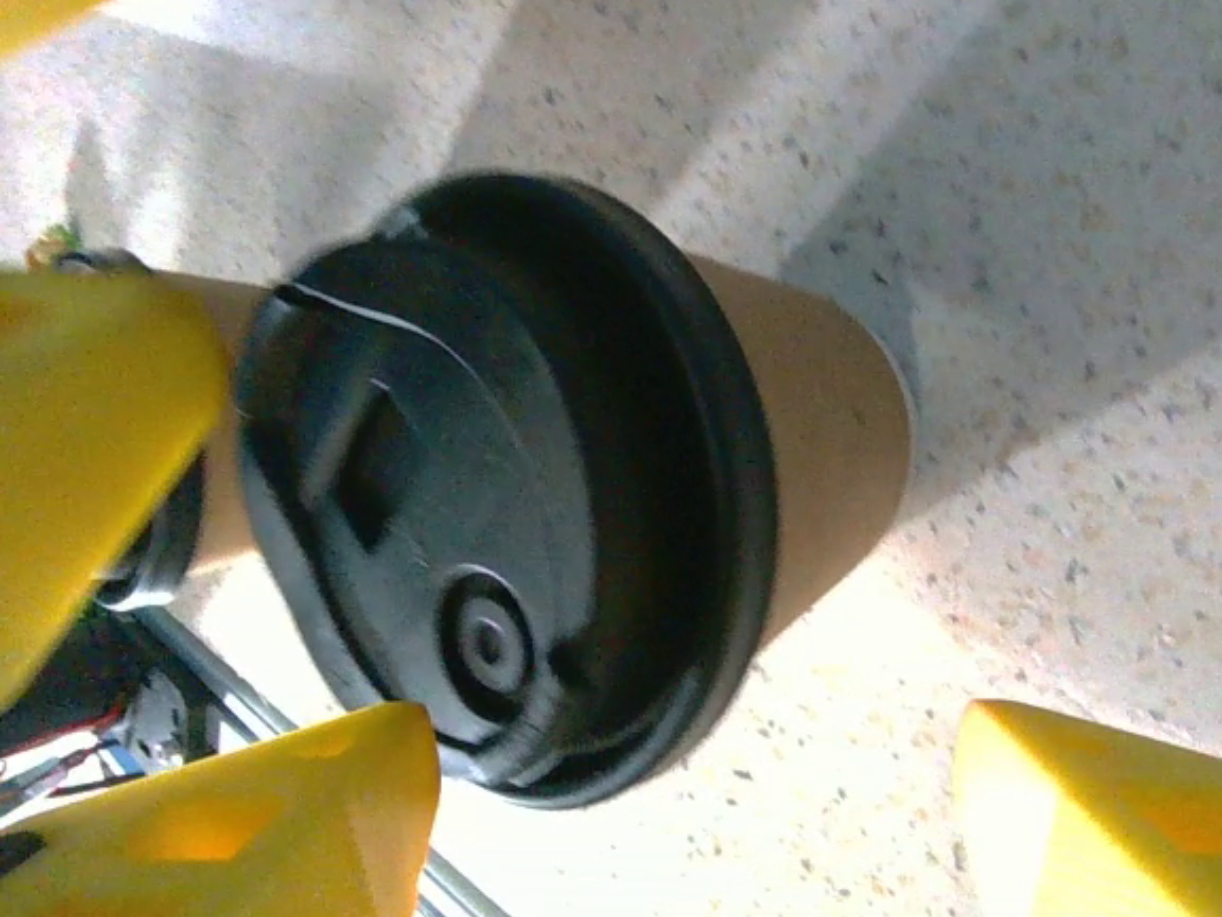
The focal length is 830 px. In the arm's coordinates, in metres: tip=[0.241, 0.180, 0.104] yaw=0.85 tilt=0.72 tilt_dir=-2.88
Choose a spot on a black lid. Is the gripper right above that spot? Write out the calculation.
Black lid: at (505, 459)
Where the gripper would land: (709, 734)
Error right in the image ≈ -0.018 m
Error up in the image ≈ 0.032 m
Image right, in the arm's axes = (cos(yaw), sin(yaw)) = (cos(0.85), sin(0.85)) = (0.660, 0.751)
Image up, in the arm's axes = (-sin(yaw), cos(yaw)) = (-0.751, 0.660)
Move = error right × image right + error up × image up = -0.018 × (0.660, 0.751) + 0.032 × (-0.751, 0.660) = (-0.036, 0.008) m
Target = tip + move = (0.241, 0.180) + (-0.036, 0.008) = (0.205, 0.188) m
Length of the move = √((-0.036)² + 0.008²) = 0.037 m
Lined up (within 0.02 m)? 0.037 ≥ 0.02, so no
